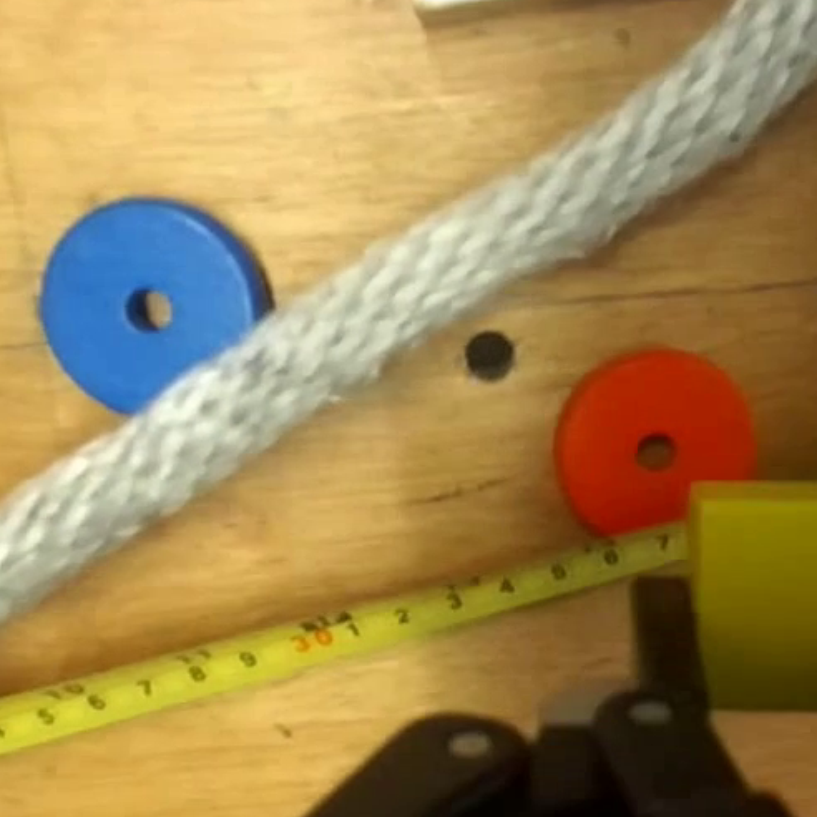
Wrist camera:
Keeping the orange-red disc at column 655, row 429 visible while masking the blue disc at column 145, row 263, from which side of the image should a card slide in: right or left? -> left
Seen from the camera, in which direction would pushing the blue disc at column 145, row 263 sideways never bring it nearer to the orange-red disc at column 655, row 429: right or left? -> left
